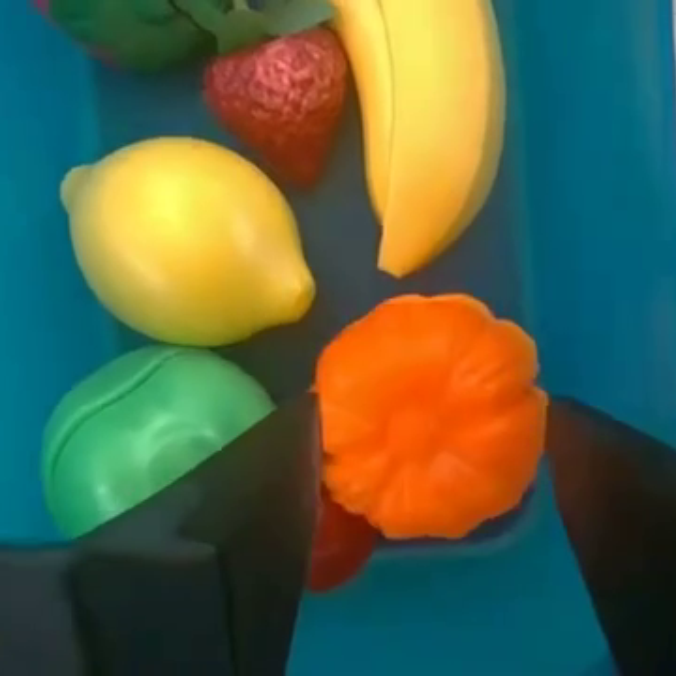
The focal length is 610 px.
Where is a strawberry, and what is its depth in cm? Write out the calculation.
Pixel: (280, 94)
Edge pixels: (264, 41), (310, 184)
Span in the image = √((310 - 264)² + (184 - 41)²) = 150 px
True span ≈ 3.3 cm
Distance from the camera = focal length · true span / span in the image = 610 · 3.3 / 150 = 13.4 cm
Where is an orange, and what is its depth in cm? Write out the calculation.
Pixel: (429, 378)
Edge pixels: (425, 296), (436, 538)
Span in the image = √((436 - 425)² + (538 - 296)²) = 242 px
True span ≈ 5.0 cm
Distance from the camera = focal length · true span / span in the image = 610 · 5.0 / 242 = 12.6 cm
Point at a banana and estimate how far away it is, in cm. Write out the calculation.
Pixel: (438, 113)
Edge pixels: (363, 139), (506, 112)
Span in the image = √((506 - 363)² + (139 - 112)²) = 146 px
True span ≈ 3.1 cm
Distance from the camera = focal length · true span / span in the image = 610 · 3.1 / 146 = 13.0 cm
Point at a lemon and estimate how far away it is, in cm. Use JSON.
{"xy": [186, 241], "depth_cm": 11.7}
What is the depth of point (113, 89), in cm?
15.3
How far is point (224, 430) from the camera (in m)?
0.12
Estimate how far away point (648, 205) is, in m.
0.10
